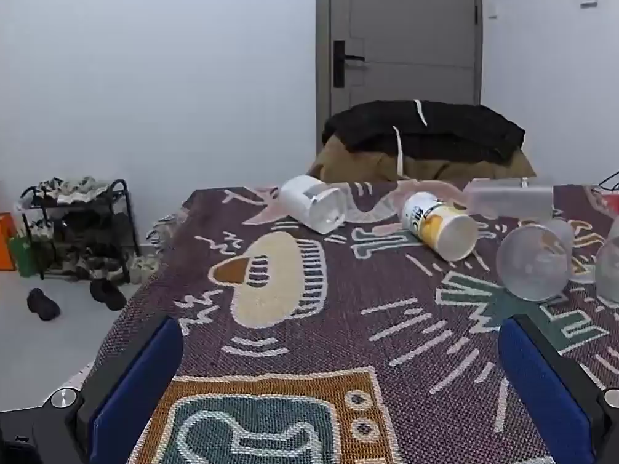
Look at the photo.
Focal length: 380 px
[request] If you stuck a marker halfway between the paper cup at 438,224 and the frosted cups at 535,261, which side of the marker would the frosted cups at 535,261 be on, right or left?
(A) left
(B) right
[reply] (B)
[request] Were the shoe rack at 79,228 exchanged with an item placed at the very middle of the picture, in which direction, right or left, would the shoe rack at 79,228 be carried?
(A) right
(B) left
[reply] (A)
[request] Moving leftward in the image from the white cup at 314,203, is the gripper heading away from or toward the frosted cups at 535,261?
(A) away from
(B) toward
[reply] (A)
